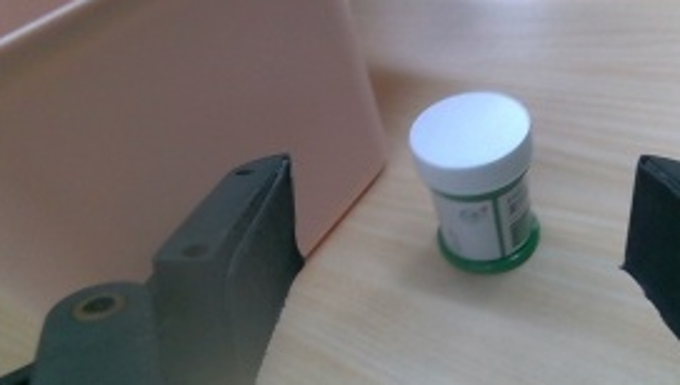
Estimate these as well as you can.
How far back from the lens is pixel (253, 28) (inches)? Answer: 6.8 in.
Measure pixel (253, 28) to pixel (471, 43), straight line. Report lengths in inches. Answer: 7.3 in.
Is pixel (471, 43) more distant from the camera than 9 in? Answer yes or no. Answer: Yes.
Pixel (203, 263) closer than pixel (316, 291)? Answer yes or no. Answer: Yes.
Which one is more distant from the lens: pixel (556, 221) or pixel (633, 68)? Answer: Pixel (633, 68).
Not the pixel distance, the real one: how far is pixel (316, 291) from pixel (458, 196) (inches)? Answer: 2.9 in.
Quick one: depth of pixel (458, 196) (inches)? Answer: 6.7 in.
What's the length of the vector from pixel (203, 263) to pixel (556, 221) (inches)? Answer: 6.6 in.
